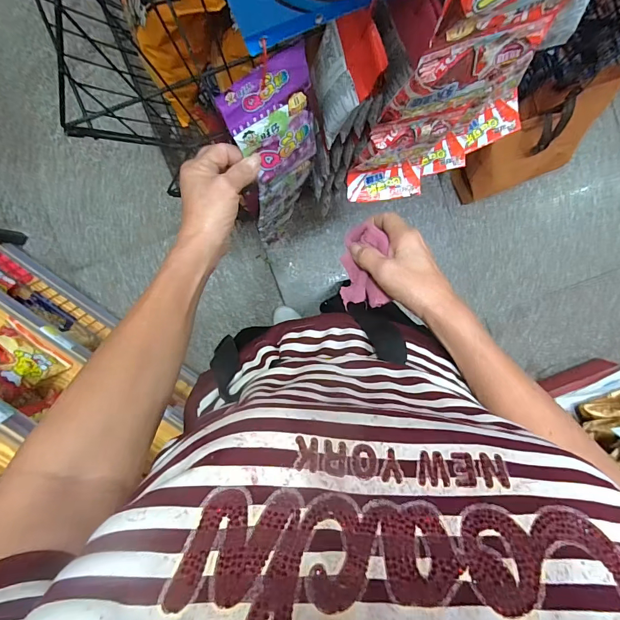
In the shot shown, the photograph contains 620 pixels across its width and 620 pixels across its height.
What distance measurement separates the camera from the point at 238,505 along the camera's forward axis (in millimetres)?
164

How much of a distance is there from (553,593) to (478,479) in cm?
4.7

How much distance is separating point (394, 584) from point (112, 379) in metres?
0.227

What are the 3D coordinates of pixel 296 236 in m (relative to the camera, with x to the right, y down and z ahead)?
(-0.042, -0.237, 1.224)

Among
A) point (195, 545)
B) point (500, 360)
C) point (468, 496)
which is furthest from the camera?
point (500, 360)

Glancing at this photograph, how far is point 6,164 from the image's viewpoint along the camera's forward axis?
1.206 m

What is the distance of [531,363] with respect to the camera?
125.9cm

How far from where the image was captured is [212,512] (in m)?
0.162

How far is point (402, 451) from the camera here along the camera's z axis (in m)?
0.190

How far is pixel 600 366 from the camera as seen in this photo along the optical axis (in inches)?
46.39

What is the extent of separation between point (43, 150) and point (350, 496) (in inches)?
57.34

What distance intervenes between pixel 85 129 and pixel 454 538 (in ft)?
1.655

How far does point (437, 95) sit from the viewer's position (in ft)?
0.939

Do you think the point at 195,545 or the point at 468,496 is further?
the point at 468,496

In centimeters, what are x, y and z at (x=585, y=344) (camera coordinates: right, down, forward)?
(91.5, 11.6, 126.7)

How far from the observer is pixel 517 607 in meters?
0.147

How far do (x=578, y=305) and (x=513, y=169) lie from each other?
53.2 cm

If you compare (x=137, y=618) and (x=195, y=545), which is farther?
(x=195, y=545)

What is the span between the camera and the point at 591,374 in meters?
1.159

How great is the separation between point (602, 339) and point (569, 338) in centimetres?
11.6

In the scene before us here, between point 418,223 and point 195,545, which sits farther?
point 418,223

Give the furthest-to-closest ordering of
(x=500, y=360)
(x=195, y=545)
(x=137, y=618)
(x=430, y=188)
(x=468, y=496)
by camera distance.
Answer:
(x=430, y=188)
(x=500, y=360)
(x=468, y=496)
(x=195, y=545)
(x=137, y=618)

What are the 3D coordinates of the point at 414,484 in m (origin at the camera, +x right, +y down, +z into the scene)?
(0.049, 0.083, 0.180)
